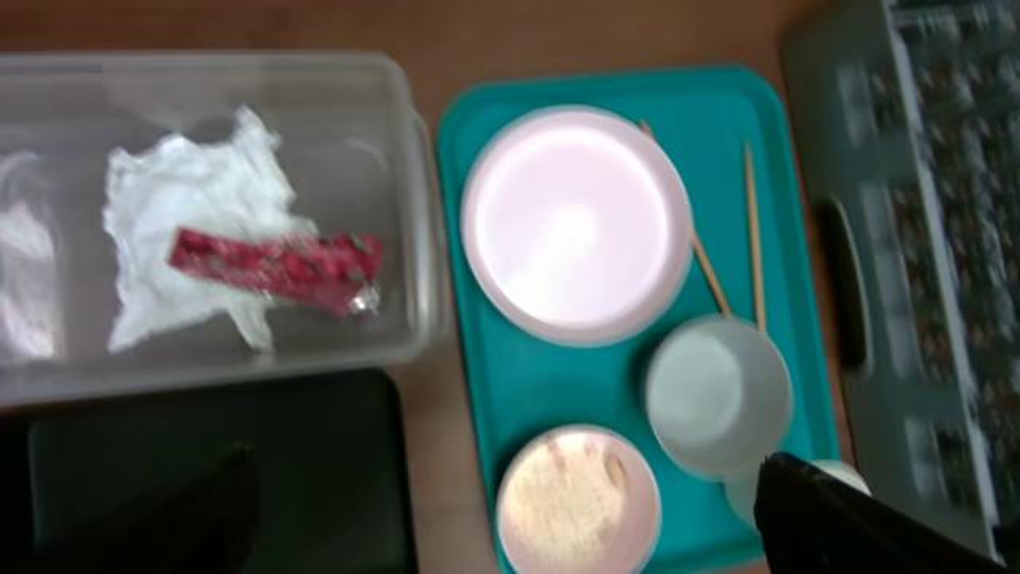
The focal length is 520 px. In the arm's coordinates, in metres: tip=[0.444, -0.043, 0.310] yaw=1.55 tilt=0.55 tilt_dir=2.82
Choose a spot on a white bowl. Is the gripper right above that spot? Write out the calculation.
White bowl: pixel (631, 536)
Going straight down, the gripper lands at: (438, 358)
Error right in the picture ≈ 0.149 m
Error up in the picture ≈ -0.136 m
Picture right, in the arm's axes = (cos(yaw), sin(yaw)) = (cos(1.55), sin(1.55)) = (0.021, 1.000)
Picture up, in the arm's axes = (-sin(yaw), cos(yaw)) = (-1.000, 0.021)
Move = error right · picture right + error up · picture up = 0.149 · (0.021, 1.000) + (-0.136) · (-1.000, 0.021) = (0.139, 0.146) m
Goal = tip + move = (0.444, -0.043) + (0.139, 0.146) = (0.583, 0.103) m
Distance to move = √(0.139² + 0.146²) = 0.202 m
Lined up (within 0.02 m)? 0.202 ≥ 0.02, so no
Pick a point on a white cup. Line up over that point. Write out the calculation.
White cup: pixel (717, 385)
Going straight down, the gripper lands at: (438, 358)
Error right in the picture ≈ 0.234 m
Error up in the picture ≈ -0.022 m
Picture right, in the arm's axes = (cos(yaw), sin(yaw)) = (cos(1.55), sin(1.55)) = (0.021, 1.000)
Picture up, in the arm's axes = (-sin(yaw), cos(yaw)) = (-1.000, 0.021)
Move = error right · picture right + error up · picture up = 0.234 · (0.021, 1.000) + (-0.022) · (-1.000, 0.021) = (0.027, 0.234) m
Goal = tip + move = (0.444, -0.043) + (0.027, 0.234) = (0.471, 0.191) m
Distance to move = √(0.027² + 0.234²) = 0.236 m
Lined up already (within 0.02 m)? 0.236 ≥ 0.02, so no
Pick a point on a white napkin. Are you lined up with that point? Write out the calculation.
White napkin: pixel (211, 188)
Going straight down, the gripper lands at: (438, 358)
Error right in the picture ≈ -0.158 m
Error up in the picture ≈ 0.119 m
Picture right, in the arm's axes = (cos(yaw), sin(yaw)) = (cos(1.55), sin(1.55)) = (0.021, 1.000)
Picture up, in the arm's axes = (-sin(yaw), cos(yaw)) = (-1.000, 0.021)
Move = error right · picture right + error up · picture up = -0.158 · (0.021, 1.000) + 0.119 · (-1.000, 0.021) = (-0.122, -0.156) m
Goal = tip + move = (0.444, -0.043) + (-0.122, -0.156) = (0.322, -0.199) m
Distance to move = √((-0.122)² + (-0.156)²) = 0.198 m
Lined up (within 0.02 m)? 0.198 ≥ 0.02, so no
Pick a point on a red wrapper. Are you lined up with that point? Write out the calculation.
Red wrapper: pixel (316, 270)
Going straight down, the gripper lands at: (438, 358)
Error right in the picture ≈ -0.086 m
Error up in the picture ≈ 0.064 m
Picture right, in the arm's axes = (cos(yaw), sin(yaw)) = (cos(1.55), sin(1.55)) = (0.021, 1.000)
Picture up, in the arm's axes = (-sin(yaw), cos(yaw)) = (-1.000, 0.021)
Move = error right · picture right + error up · picture up = -0.086 · (0.021, 1.000) + 0.064 · (-1.000, 0.021) = (-0.066, -0.085) m
Goal = tip + move = (0.444, -0.043) + (-0.066, -0.085) = (0.378, -0.128) m
Distance to move = √((-0.066)² + (-0.085)²) = 0.108 m
Lined up (within 0.02 m)? 0.108 ≥ 0.02, so no
